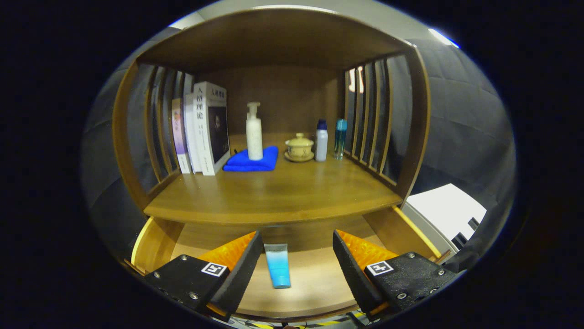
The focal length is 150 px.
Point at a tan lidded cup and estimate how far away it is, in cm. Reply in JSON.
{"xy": [299, 147], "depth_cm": 40.2}
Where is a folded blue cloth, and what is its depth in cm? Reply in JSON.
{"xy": [252, 165], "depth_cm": 37.3}
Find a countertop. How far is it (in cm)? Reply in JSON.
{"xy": [273, 193], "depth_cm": 27.9}
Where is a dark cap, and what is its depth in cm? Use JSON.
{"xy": [322, 124], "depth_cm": 39.9}
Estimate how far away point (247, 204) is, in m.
0.244
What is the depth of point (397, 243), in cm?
21.2
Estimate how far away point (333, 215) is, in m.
0.220
